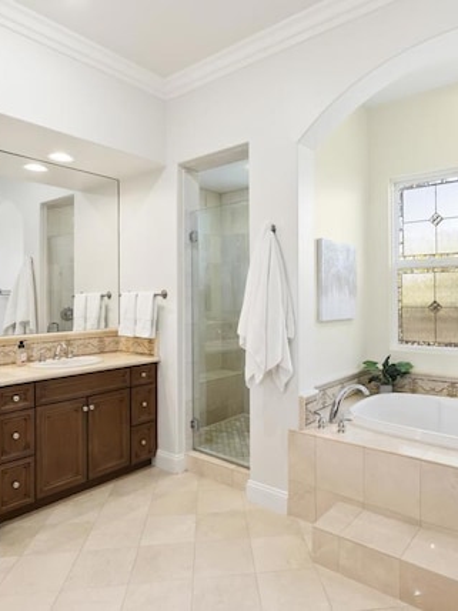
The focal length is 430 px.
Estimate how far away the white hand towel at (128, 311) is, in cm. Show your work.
Endpoints: (128, 291), (125, 336)
Physical size ~ 34.3 cm
Apparent size = sqrt((128 - 125)**2 + (336 - 291)**2) = 45 px
Distance from the camera = focal length * physical size / apparent size = 430 * 34.3 / 45 = 327.8 cm
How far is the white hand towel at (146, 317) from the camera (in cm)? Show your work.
Endpoints: (145, 291), (145, 338)
Physical size ~ 35.3 cm
Apparent size = 338 - 291 = 47 px
Distance from the camera = focal length * physical size / apparent size = 430 * 35.3 / 47 = 323.0 cm
